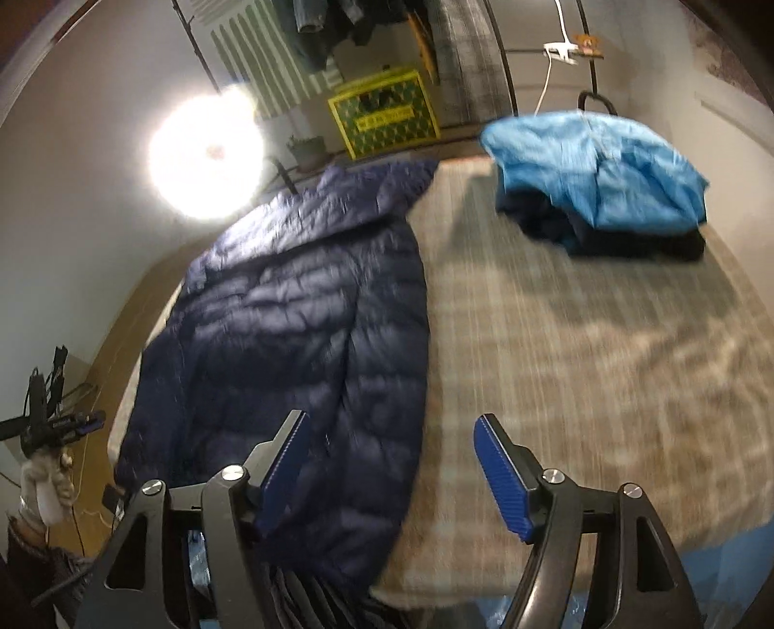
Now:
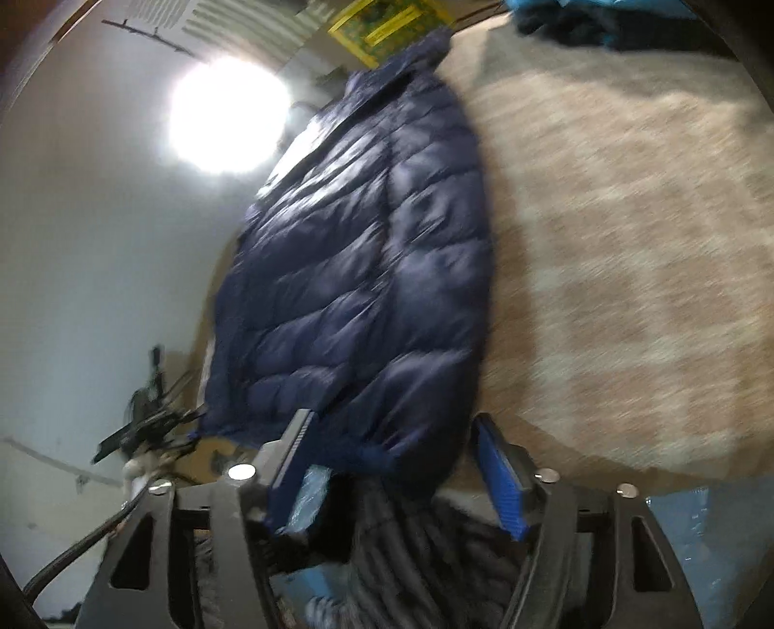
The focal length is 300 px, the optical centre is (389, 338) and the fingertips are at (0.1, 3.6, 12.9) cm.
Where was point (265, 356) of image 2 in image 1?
[214, 458]
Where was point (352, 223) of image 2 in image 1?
[309, 372]
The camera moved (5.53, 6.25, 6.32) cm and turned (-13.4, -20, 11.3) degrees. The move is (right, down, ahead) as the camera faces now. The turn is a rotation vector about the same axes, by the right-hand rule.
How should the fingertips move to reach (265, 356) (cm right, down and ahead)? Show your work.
In image 1: (214, 458)
Lens distortion: too large to triangulate
Depth ≈ 25.6 cm
Right of the camera ≈ -11.3 cm
Down from the camera ≈ 1.7 cm
Offset = (right, down, depth) - fingertips = (-11.3, 1.7, 25.6) - (0.1, 3.6, 12.9) = (-11.4, -1.9, 12.7) cm
Is that point where the fingertips would close? no
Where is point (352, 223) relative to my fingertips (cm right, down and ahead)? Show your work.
In image 1: (309, 372)
Lens distortion: too large to triangulate
Depth ≈ 23.1 cm
Right of the camera ≈ -3.1 cm
Down from the camera ≈ -9.4 cm
Offset = (right, down, depth) - fingertips = (-3.1, -9.4, 23.1) - (0.1, 3.6, 12.9) = (-3.2, -13.0, 10.2) cm
Is that point where the fingertips would close? no
